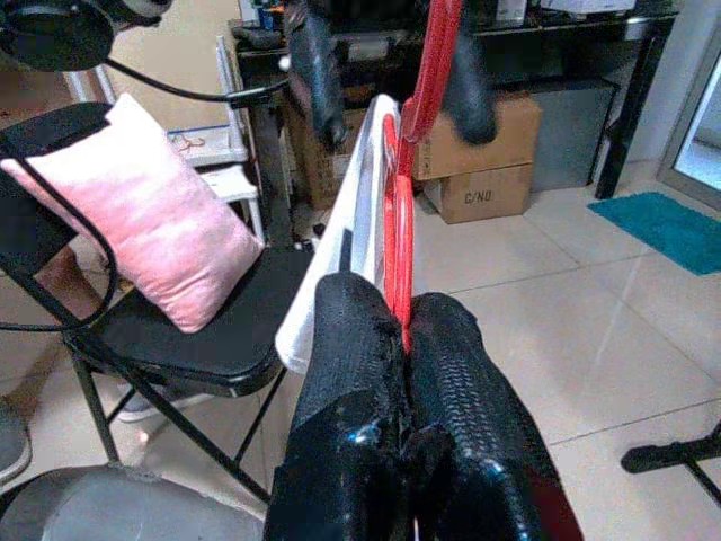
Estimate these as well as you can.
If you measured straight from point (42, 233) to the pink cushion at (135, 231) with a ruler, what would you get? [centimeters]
I'd say 13.3 cm.
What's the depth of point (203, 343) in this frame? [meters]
Somewhere near 0.769 m.
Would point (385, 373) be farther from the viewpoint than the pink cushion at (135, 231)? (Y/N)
N.
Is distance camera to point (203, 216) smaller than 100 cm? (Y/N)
Y.
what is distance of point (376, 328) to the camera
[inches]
That's 2.8 in.
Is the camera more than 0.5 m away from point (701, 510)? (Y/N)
Y.
